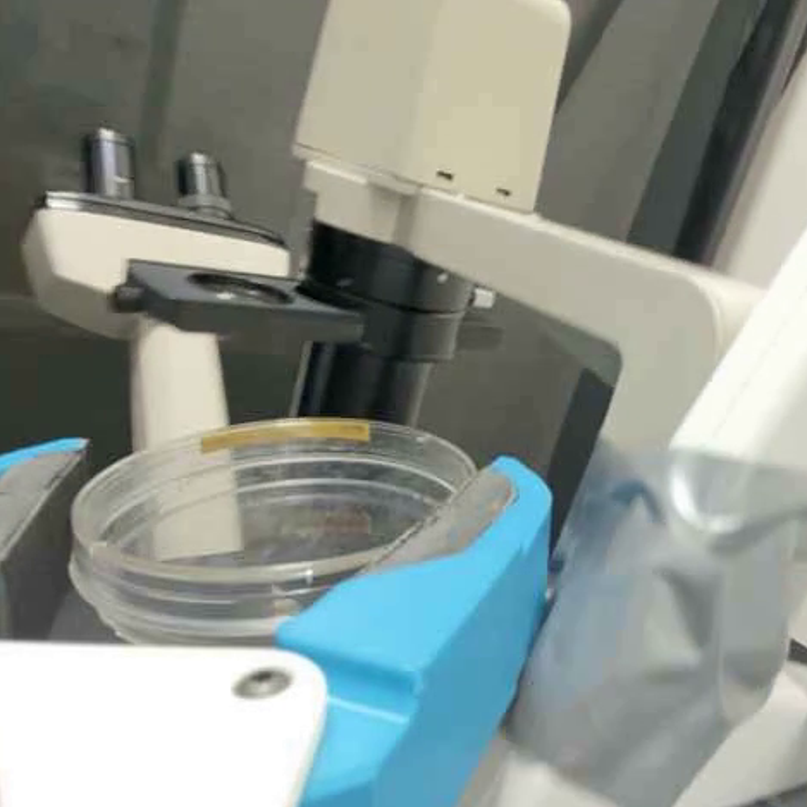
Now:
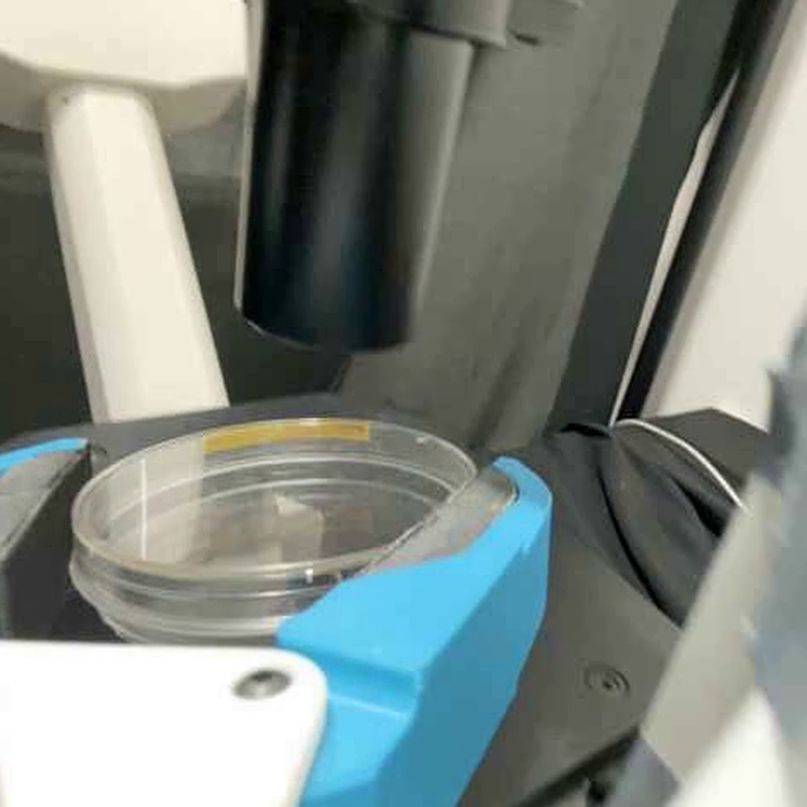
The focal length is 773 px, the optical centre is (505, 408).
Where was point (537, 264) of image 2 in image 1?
[510, 415]
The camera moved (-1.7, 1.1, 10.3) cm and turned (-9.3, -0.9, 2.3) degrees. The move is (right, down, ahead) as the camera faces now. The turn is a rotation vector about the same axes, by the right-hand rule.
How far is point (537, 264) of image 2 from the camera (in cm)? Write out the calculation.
Match in image 1: (510, 415)
Lens distortion: small
With the camera's turn undone = (510, 415) rotated by (9.3, 0.9, -2.3) degrees = (520, 288)
Disparity in y = 288 - 264 = 24 px
Pixels from centre = 288 - 408 = -120 px
Depth = (focal length * move down - pixels from centre * move ahead) / disparity = (773 * 1.1 - (-120) * 10.3) / 24 = (850.3 - (-1236)) / 24 = 2086.3 / 24 = 86.9 cm
